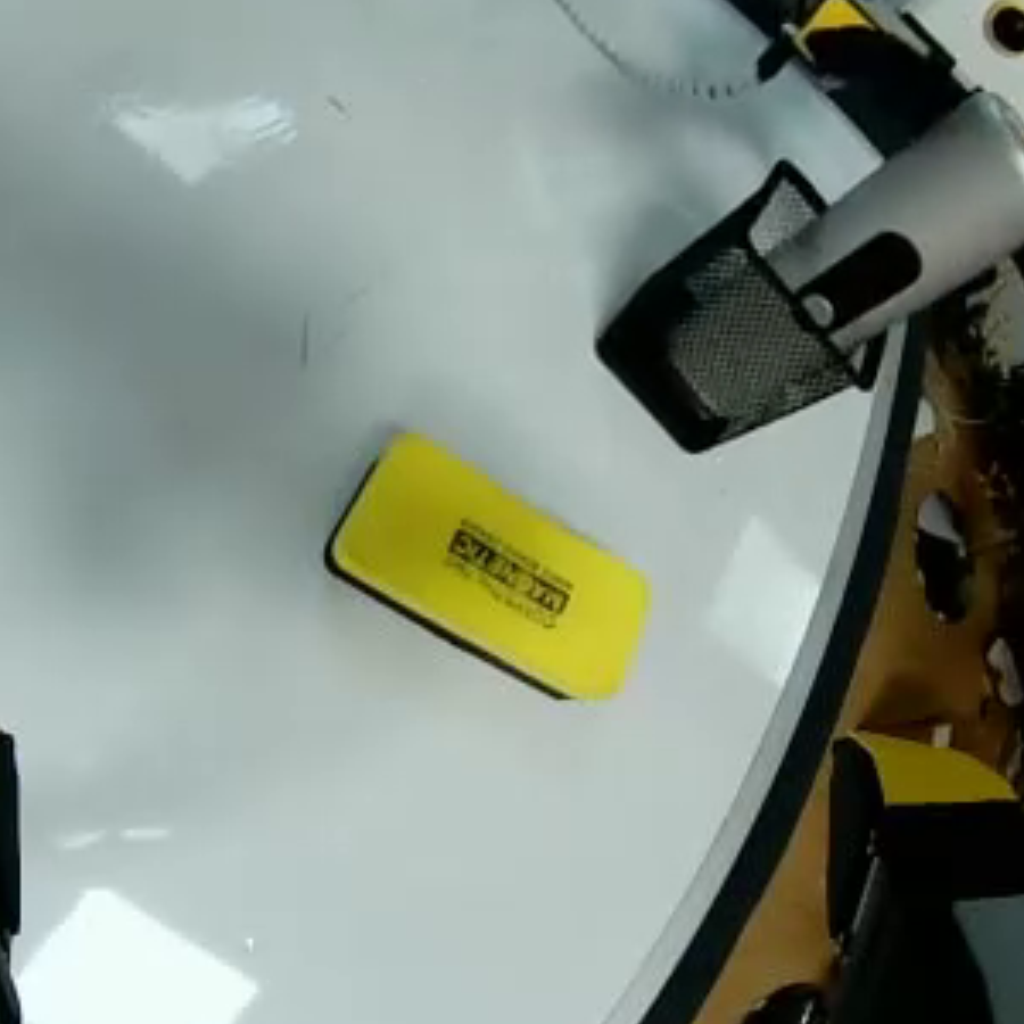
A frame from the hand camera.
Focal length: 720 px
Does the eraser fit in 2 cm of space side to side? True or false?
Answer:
False
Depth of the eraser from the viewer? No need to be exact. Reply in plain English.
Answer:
22 cm, roughly.
